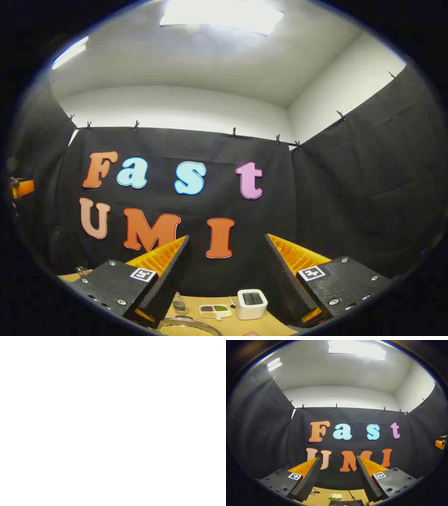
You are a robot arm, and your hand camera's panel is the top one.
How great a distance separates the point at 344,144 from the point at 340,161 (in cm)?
16.7

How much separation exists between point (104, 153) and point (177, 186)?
0.630 metres

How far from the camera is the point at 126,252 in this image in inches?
25.28

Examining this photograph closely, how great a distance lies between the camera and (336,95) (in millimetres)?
1398

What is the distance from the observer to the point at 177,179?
34.64 inches

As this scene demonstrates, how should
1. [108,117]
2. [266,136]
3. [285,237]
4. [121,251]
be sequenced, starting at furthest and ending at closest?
[266,136]
[108,117]
[285,237]
[121,251]

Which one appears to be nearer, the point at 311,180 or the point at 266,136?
the point at 311,180

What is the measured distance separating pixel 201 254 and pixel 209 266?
0.321 ft

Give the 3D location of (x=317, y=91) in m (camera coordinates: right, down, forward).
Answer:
(1.514, -1.433, 1.769)

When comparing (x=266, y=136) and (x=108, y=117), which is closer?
(x=108, y=117)

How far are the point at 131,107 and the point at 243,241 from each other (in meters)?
2.300

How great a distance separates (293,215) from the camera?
1001mm

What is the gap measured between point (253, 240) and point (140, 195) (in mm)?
765

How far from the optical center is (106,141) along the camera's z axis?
2.763 feet

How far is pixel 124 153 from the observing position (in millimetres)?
860

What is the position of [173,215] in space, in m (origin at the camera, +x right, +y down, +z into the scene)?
(-0.294, 0.309, 0.781)

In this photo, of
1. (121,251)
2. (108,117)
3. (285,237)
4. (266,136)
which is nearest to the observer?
(121,251)

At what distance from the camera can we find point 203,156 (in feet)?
3.294

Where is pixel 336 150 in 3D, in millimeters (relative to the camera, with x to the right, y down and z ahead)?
(871, -166, 917)

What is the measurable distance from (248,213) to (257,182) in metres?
0.254

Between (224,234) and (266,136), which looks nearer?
(224,234)

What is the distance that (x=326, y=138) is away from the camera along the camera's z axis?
1029 mm

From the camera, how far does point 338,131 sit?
0.912 metres
